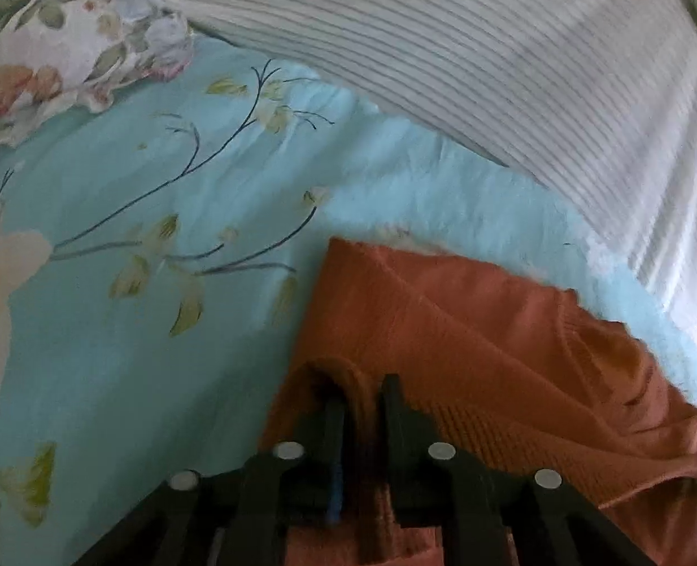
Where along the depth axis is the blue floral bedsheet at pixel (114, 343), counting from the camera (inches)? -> 4.4 inches
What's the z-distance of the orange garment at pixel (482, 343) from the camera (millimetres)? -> 154 millimetres
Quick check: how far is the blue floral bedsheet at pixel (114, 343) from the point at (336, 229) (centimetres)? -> 11.9 centimetres
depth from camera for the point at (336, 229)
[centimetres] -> 18.0 centimetres
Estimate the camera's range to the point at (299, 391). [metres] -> 0.116 metres
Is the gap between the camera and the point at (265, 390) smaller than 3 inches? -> No
